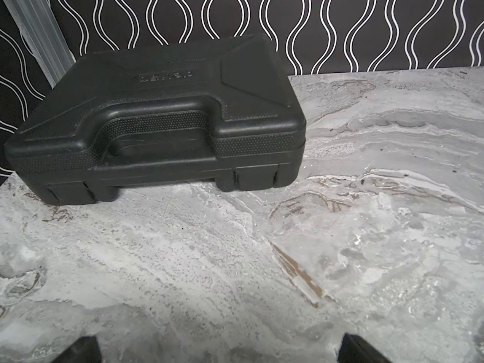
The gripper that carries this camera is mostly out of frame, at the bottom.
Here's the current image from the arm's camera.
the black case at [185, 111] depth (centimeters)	21.0
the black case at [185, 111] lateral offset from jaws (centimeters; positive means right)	-3.0
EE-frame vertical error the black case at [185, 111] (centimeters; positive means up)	6.0
